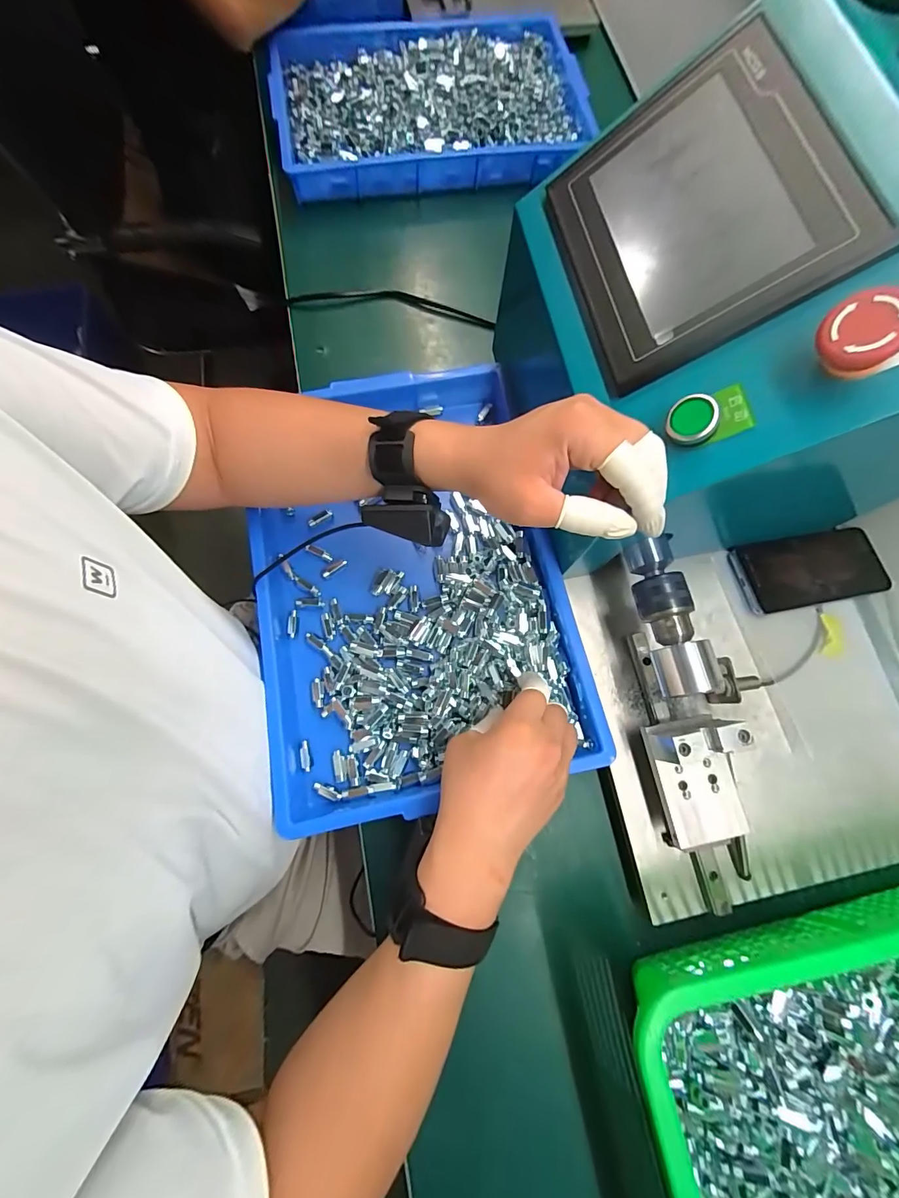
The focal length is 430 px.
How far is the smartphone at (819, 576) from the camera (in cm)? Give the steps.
Opposite edges: (738, 582), (877, 554)
Real span across the line of sight ≈ 14.3 cm
Span in pixels = sqrt((877 - 738)^2 + (582 - 554)^2) = 142 px
Depth = focal length * real span / span in pixels = 430 * 14.3 / 142 = 43.3 cm
